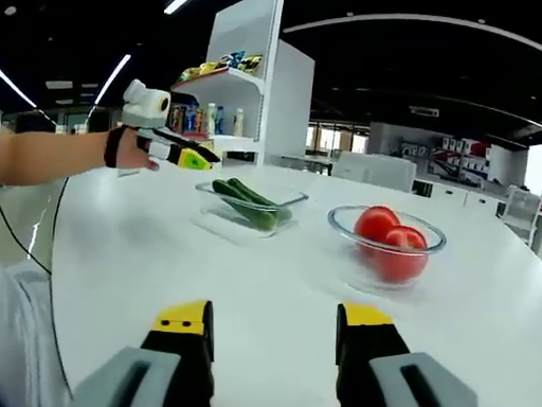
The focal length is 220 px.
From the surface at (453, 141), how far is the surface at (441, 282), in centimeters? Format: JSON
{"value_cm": 653.0}
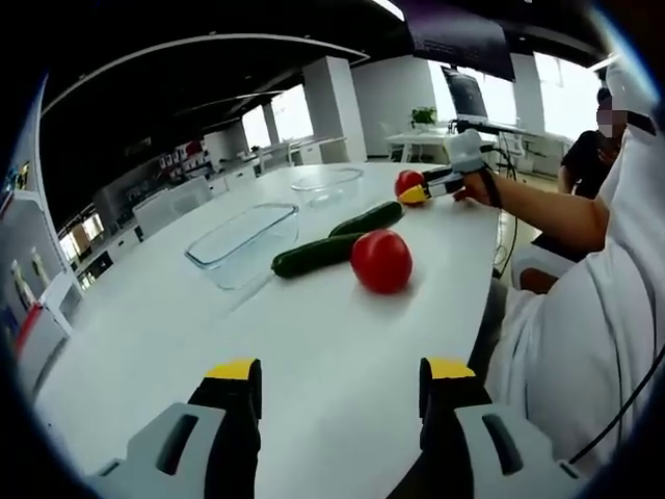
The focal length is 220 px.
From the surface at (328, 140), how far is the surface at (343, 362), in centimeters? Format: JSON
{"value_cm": 364.4}
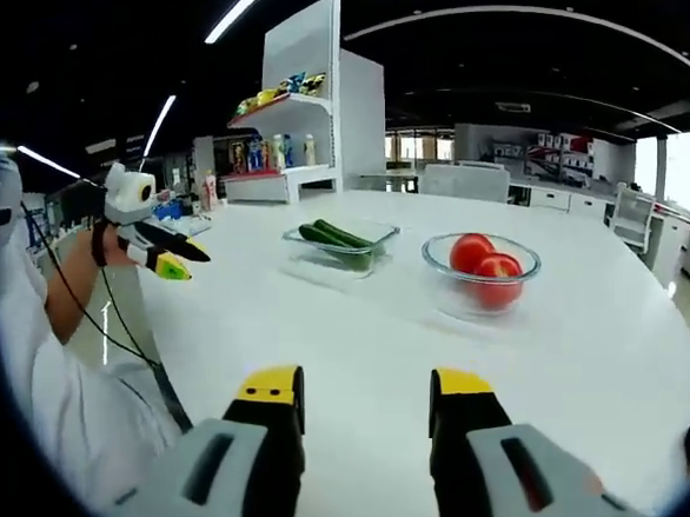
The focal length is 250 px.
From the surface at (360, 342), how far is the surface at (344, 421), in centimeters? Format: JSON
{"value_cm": 10.1}
